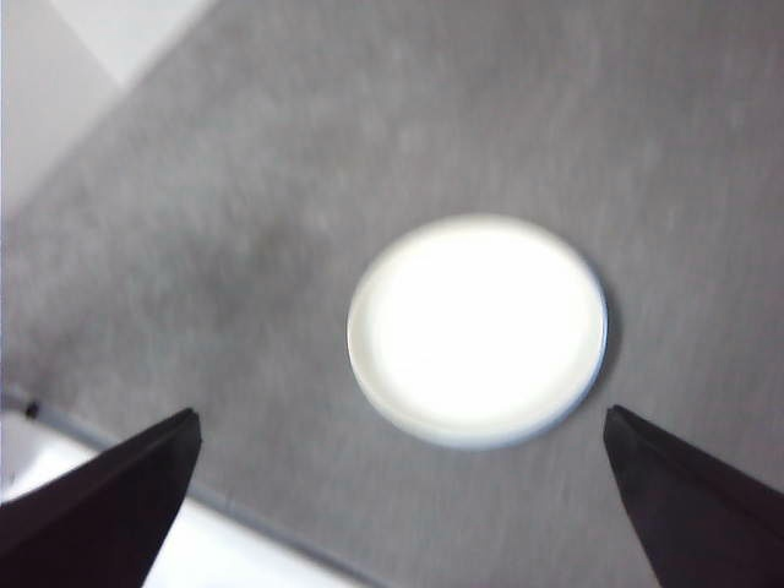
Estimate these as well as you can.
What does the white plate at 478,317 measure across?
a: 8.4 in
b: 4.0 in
a
